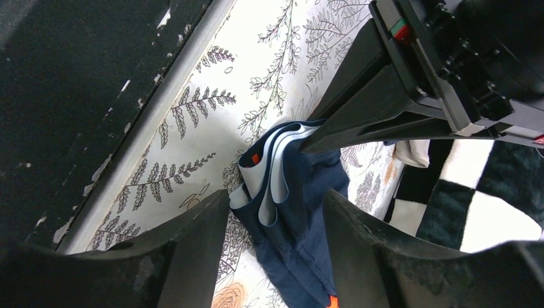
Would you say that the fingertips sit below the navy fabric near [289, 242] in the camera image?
No
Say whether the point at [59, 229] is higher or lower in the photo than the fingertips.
Lower
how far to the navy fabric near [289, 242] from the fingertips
About 4 centimeters
